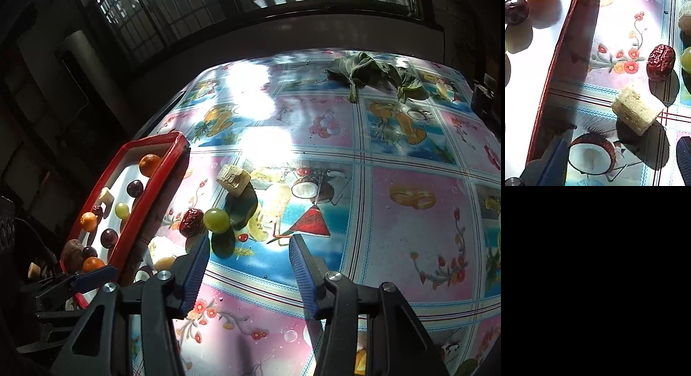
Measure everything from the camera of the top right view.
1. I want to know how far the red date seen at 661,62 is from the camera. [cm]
approximately 15.7 cm
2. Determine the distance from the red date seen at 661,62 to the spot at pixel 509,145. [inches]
approximately 5.0 in
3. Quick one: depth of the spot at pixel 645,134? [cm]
approximately 15.3 cm
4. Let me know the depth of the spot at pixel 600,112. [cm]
approximately 16.0 cm
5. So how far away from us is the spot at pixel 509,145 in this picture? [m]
approximately 0.145 m
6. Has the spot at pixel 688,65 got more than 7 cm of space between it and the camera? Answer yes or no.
yes
